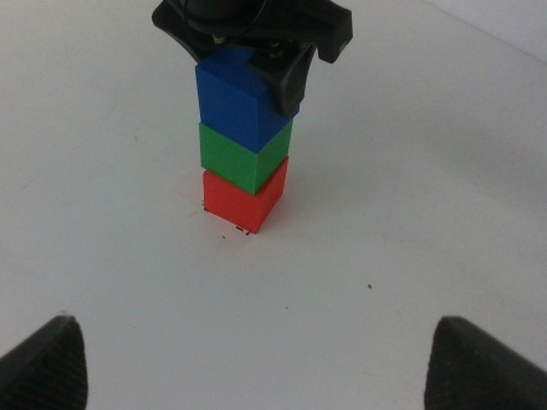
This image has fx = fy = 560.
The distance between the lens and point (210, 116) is 37.0 centimeters.
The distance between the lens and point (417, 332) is 43.2 centimeters.
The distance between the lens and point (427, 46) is 60.5 centimeters.
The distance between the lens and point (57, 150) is 49.5 centimeters.
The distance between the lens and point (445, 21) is 62.9 centimeters.
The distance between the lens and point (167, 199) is 47.7 centimeters.
